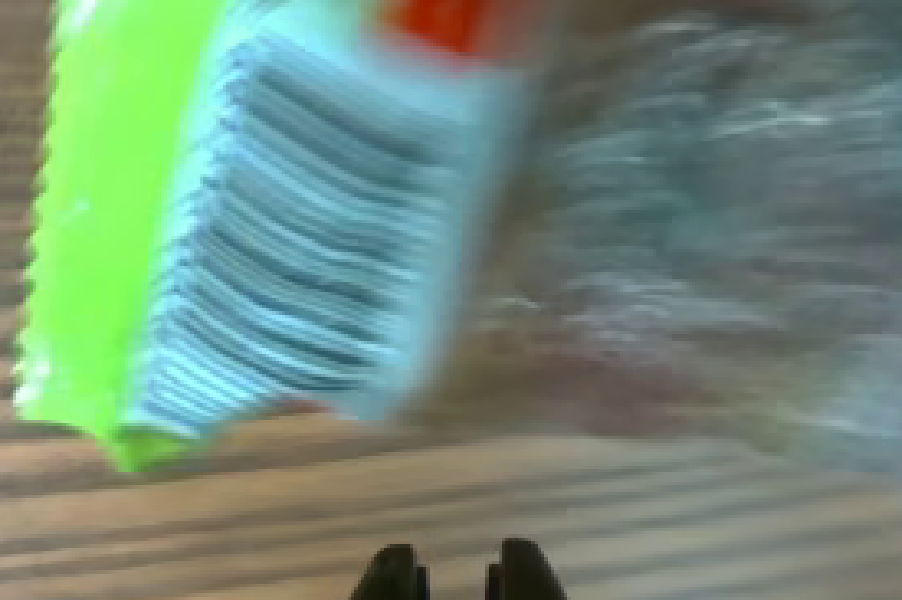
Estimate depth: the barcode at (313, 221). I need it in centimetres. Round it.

Around 10 cm.

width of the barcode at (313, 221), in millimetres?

Around 24 mm.

